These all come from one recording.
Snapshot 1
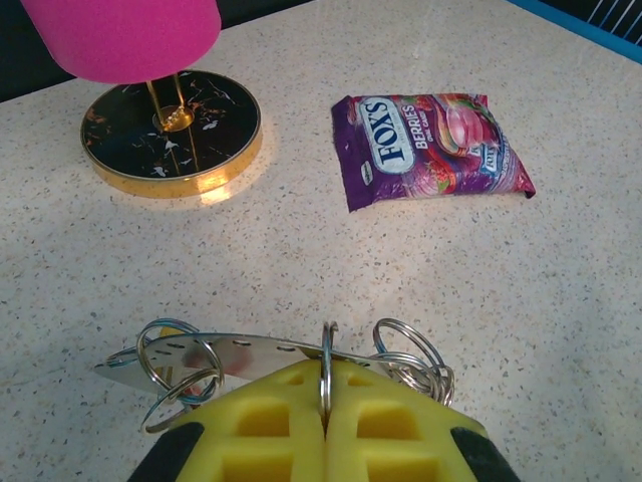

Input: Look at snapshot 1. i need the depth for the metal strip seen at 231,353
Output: 0.113 meters.
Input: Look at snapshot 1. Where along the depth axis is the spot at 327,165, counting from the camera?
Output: 0.355 meters.
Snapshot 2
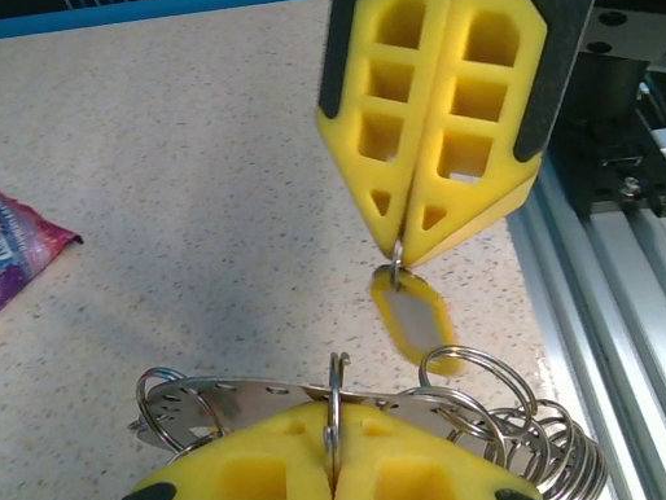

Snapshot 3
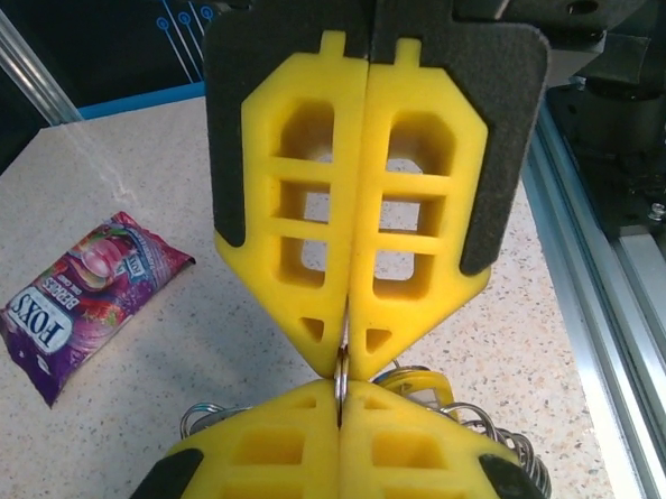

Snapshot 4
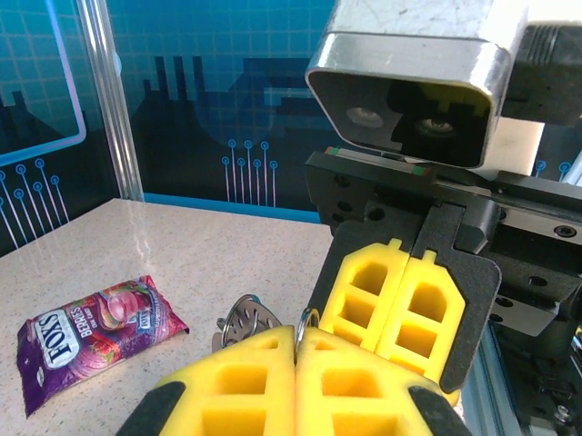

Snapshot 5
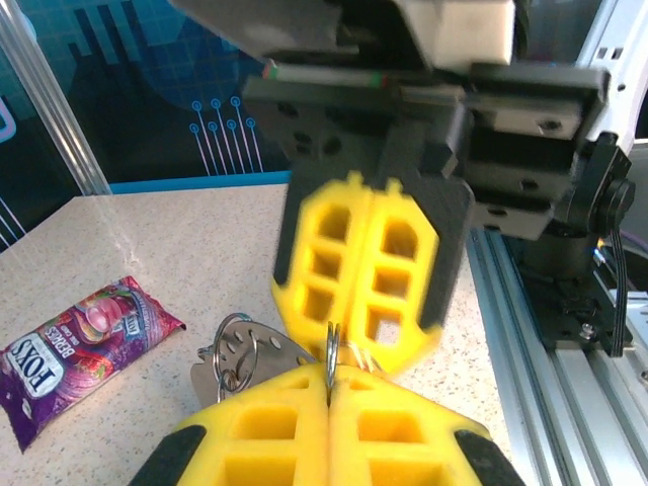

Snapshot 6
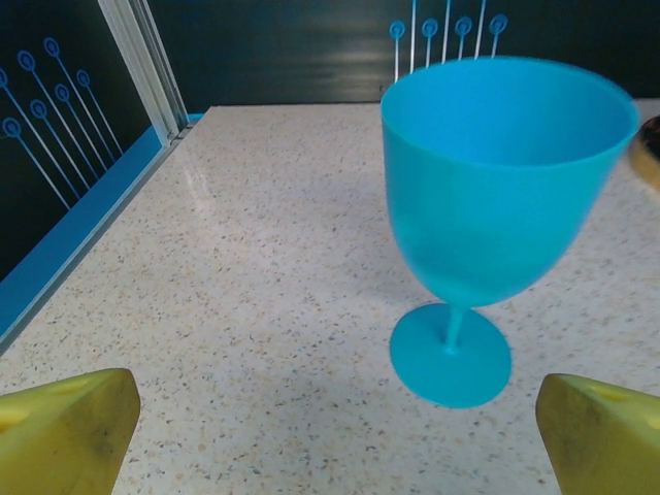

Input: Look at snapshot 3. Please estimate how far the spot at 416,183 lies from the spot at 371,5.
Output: 0.027 meters.
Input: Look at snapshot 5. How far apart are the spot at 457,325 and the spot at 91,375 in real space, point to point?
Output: 0.347 meters.
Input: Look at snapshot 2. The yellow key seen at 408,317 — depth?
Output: 0.131 meters.
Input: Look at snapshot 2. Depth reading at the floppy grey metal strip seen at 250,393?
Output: 0.104 meters.
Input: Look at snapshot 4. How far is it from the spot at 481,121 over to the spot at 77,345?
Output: 0.430 meters.
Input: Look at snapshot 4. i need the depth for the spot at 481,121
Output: 0.073 meters.
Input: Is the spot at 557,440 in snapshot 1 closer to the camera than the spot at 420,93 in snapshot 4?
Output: No.
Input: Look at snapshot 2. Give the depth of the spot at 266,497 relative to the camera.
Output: 0.074 meters.
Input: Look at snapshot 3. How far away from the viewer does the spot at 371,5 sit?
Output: 0.063 meters.
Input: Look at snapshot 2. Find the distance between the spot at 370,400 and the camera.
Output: 0.094 meters.
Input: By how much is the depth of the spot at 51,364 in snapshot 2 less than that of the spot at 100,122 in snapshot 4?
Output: 0.455 meters.
